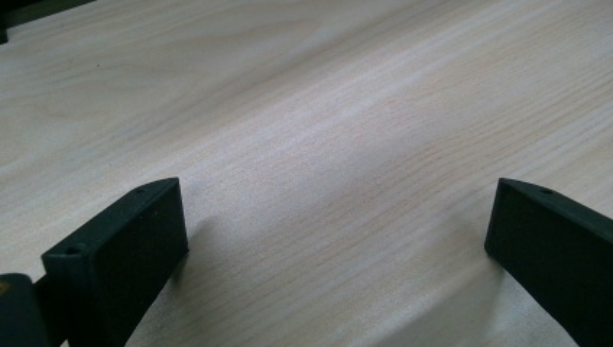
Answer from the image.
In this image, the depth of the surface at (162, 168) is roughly 144 millimeters.
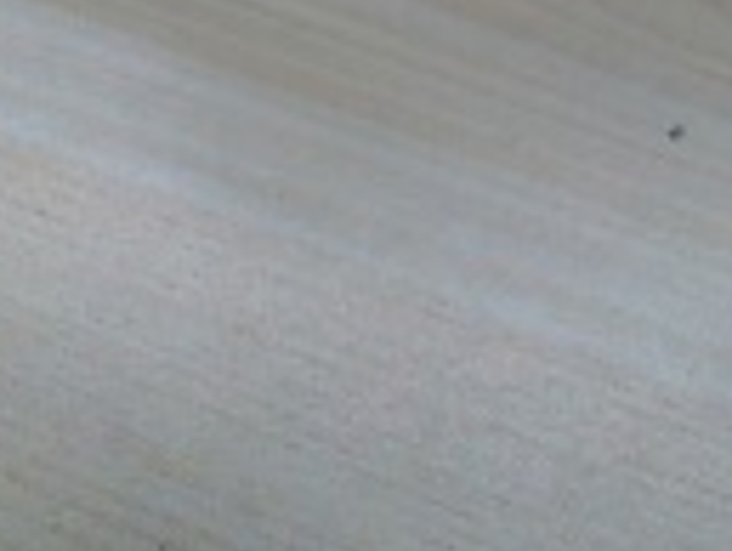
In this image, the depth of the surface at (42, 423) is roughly 133 millimeters.
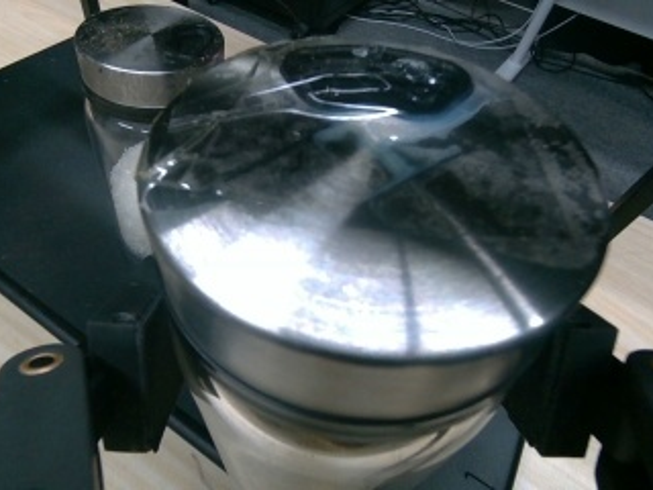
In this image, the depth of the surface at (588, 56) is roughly 2196 millimeters.
